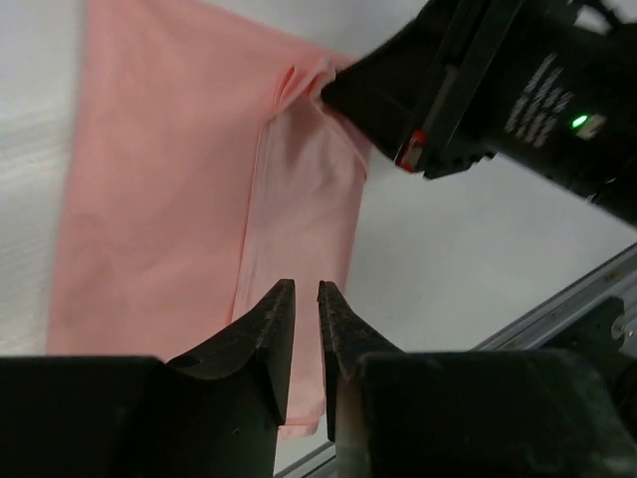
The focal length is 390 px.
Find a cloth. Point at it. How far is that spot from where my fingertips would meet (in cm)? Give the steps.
Where the fingertips would meet: pixel (305, 287), depth ≈ 14.9 cm
Cloth: pixel (215, 184), depth ≈ 23.4 cm
Ahead = object depth − fingertip depth = 23.4 − 14.9 = 8.5 cm
Right of the fingertips ≈ -5.8 cm
Down from the fingertips ≈ -5.2 cm
Straight-line distance = √(ahead² + right² + down²) = √(8.5² + (-5.8)² + (-5.2)²) = 11.5 cm
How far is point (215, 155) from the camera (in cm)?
23.1
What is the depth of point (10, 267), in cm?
19.7
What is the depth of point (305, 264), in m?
0.269
